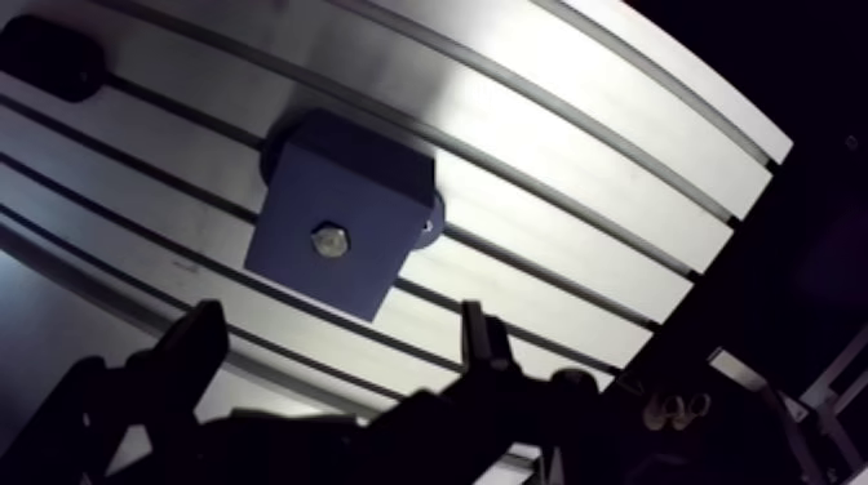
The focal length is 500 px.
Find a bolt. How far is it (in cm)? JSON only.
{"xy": [330, 237], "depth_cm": 23.2}
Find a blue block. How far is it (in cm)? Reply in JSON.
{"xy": [350, 182], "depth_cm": 22.0}
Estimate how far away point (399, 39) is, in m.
0.251
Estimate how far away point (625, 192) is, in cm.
29.2
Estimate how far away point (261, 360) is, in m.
0.372
